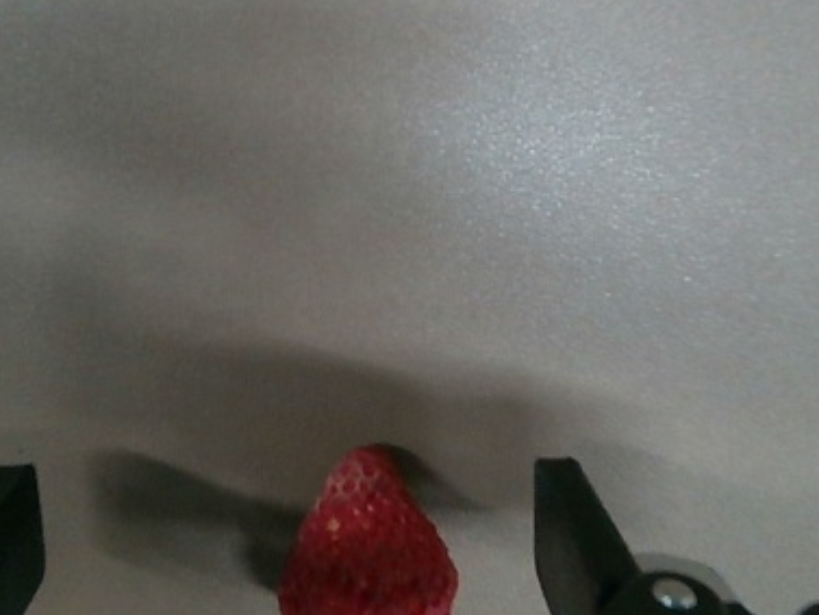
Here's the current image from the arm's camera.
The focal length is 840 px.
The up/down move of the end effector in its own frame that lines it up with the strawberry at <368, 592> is 0.005 metres down.
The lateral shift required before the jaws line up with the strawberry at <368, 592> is 0.014 metres right.
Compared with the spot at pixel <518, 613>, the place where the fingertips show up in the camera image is higher.
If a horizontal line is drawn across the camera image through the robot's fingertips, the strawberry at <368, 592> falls below it.
